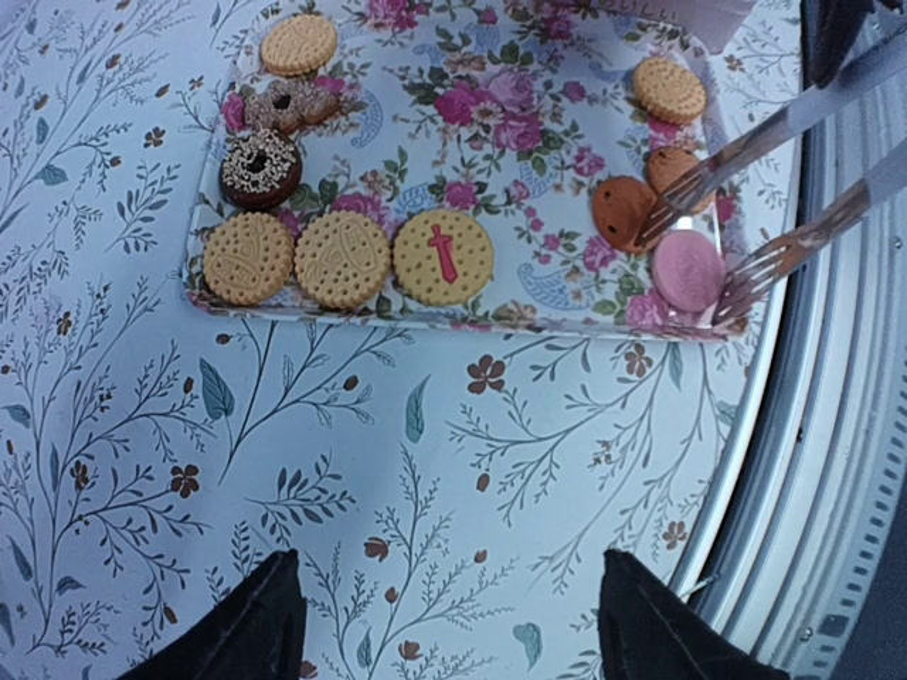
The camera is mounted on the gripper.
lateral correction for the cookies = left
Up or down in image to aim the gripper at the pink cookie = up
the flowered tray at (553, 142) sideways distance from gripper = right by 55 mm
TCP lateral offset to the pink cookie = right by 126 mm
required vertical TCP shift to the cookies, wrist frame = up by 23 mm
up-down alignment to the flowered tray, tool frame = up by 76 mm
gripper advance to level with the flowered tray = 205 mm
